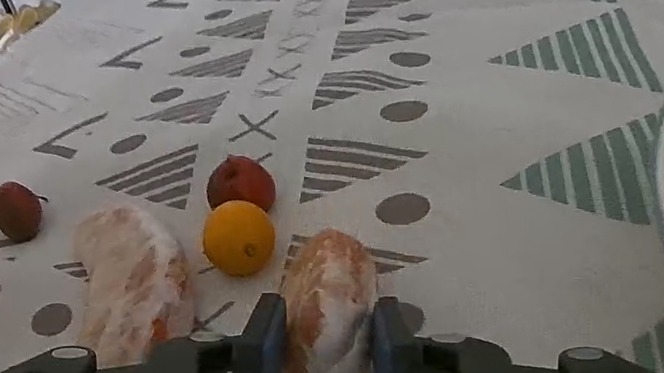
### Would a 5.5 cm slot accommodate the small orange citrus located at (237, 234) widthwise?
Yes.

